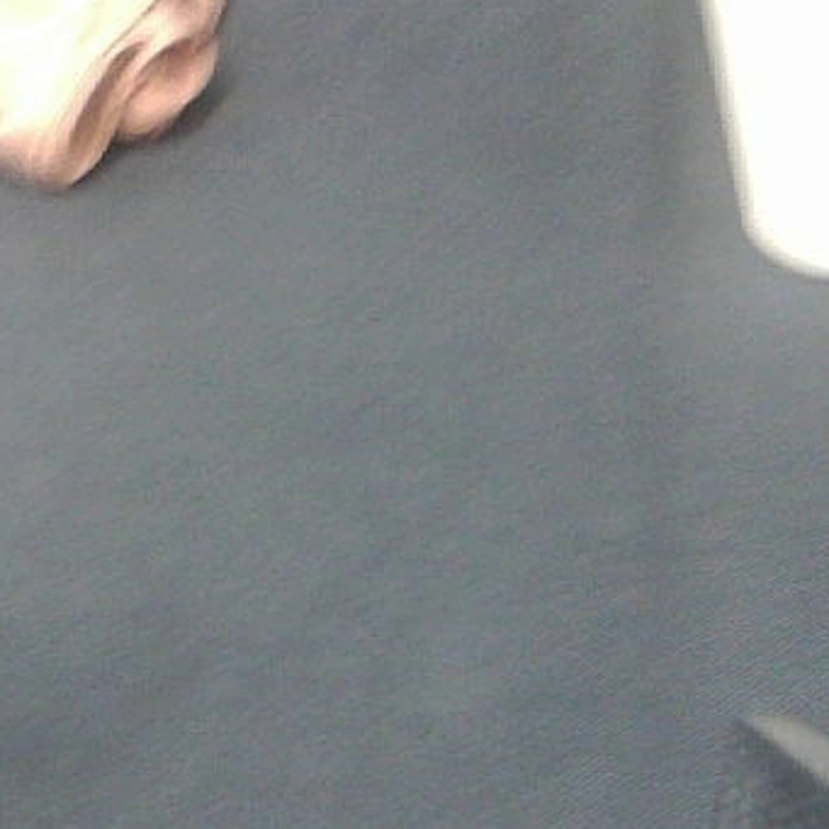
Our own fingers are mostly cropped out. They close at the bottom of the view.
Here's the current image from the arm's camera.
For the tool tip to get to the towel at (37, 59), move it 0.08 m to the left, 0.06 m up and 0.42 m forward.
